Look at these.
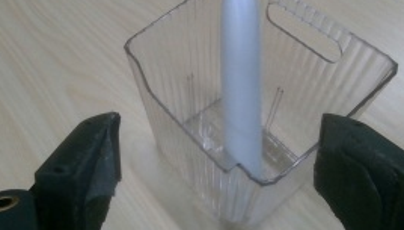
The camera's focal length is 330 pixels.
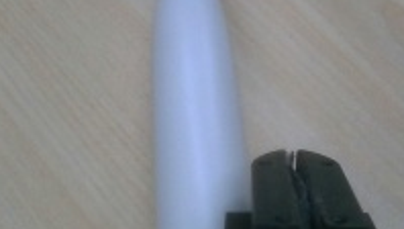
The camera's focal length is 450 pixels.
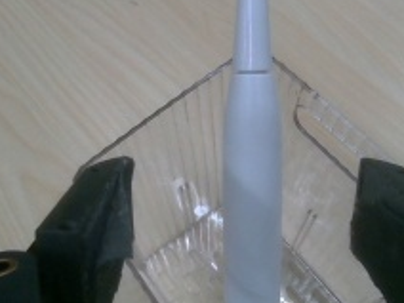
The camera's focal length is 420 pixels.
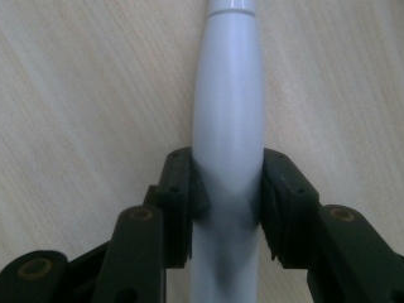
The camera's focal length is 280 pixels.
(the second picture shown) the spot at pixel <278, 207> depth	3.1 inches.
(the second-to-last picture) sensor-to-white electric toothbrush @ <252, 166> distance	5.9 inches.
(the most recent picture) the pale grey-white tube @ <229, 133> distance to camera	3.2 inches.
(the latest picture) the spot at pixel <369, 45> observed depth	4.2 inches.
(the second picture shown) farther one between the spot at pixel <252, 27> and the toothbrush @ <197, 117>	The spot at pixel <252, 27>.
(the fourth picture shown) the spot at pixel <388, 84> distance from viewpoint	4.3 inches.
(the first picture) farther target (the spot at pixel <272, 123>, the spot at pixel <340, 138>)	The spot at pixel <272, 123>.
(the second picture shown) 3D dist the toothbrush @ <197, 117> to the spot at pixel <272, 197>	1.2 inches.
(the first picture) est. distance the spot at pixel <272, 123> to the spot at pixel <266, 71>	1.9 inches.
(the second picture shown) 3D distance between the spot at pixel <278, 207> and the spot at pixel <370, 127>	2.6 inches.
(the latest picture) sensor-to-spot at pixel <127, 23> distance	4.0 inches.
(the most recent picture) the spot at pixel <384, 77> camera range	4.3 inches.
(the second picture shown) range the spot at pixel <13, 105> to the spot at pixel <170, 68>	2.1 inches.
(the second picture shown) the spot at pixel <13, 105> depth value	5.9 inches.
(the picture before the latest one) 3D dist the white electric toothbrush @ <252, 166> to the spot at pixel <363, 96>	7.3 inches.
